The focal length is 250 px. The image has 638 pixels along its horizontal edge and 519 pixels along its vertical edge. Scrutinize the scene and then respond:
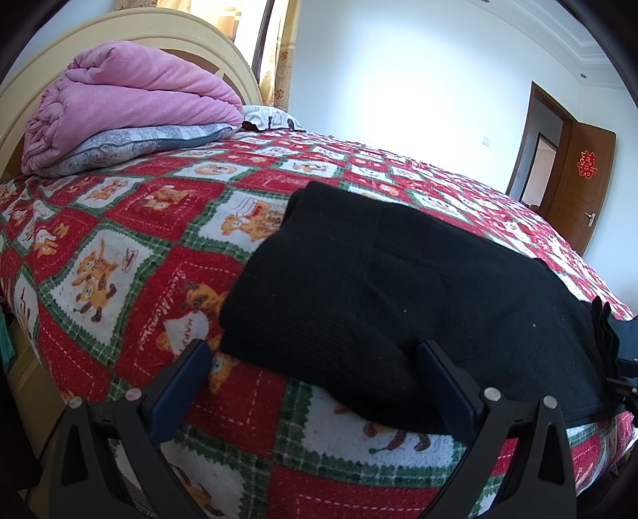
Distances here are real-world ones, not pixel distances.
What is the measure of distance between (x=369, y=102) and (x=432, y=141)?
678mm

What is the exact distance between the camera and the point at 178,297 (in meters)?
0.113

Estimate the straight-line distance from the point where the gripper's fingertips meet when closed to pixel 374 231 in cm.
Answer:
6.9

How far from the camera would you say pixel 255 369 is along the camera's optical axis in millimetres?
96

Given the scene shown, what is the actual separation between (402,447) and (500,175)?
2.792 m

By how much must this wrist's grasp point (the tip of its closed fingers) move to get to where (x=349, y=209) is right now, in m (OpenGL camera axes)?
(0.024, 0.072, -0.012)

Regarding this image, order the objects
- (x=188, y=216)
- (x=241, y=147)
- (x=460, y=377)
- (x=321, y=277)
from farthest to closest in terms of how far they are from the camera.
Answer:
(x=241, y=147), (x=188, y=216), (x=321, y=277), (x=460, y=377)

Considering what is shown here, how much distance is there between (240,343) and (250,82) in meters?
1.563

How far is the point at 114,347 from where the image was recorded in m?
0.087

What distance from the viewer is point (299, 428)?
3.16 inches

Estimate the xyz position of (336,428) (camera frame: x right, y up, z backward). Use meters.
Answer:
(0.010, -0.061, -0.082)

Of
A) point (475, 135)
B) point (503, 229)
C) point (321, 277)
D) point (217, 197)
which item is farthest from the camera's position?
point (475, 135)

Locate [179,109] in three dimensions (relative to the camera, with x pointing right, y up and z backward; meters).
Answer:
(-0.252, 0.312, -0.342)

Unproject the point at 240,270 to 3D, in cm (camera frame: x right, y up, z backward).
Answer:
(-3.8, 0.1, -13.0)

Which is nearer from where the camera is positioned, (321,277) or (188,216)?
(321,277)

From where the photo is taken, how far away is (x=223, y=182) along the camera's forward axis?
0.217 metres

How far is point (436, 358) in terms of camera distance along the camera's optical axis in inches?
3.26

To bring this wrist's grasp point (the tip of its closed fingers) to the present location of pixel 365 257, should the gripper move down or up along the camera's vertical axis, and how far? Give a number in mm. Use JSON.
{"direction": "up", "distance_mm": 42}

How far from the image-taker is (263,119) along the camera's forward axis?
2.628 ft

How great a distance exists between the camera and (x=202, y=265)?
0.424 ft

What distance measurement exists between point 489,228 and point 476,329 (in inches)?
10.85

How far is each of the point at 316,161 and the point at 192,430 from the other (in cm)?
36.1

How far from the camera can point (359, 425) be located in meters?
0.083

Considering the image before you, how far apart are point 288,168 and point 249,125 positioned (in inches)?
26.48

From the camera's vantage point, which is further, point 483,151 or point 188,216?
point 483,151

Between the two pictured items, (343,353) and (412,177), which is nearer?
(343,353)

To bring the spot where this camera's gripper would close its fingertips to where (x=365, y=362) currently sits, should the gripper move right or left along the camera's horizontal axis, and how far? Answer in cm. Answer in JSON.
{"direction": "right", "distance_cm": 2.1}
